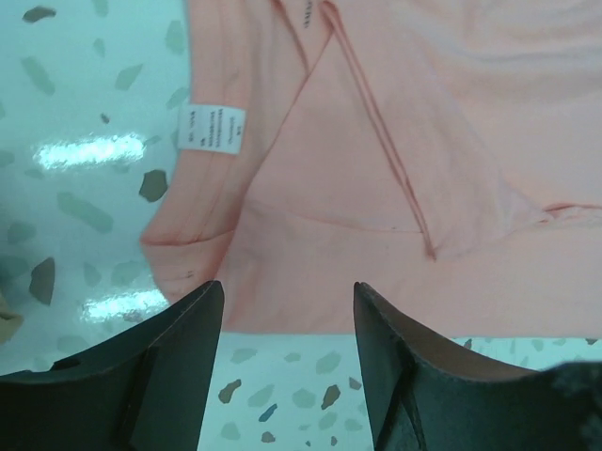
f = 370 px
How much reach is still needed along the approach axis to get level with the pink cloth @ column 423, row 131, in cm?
about 12.7 cm
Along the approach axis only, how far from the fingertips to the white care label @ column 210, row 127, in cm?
about 9.9 cm
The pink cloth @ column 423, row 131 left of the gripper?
no
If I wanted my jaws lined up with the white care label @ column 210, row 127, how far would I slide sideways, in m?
left by 0.045 m
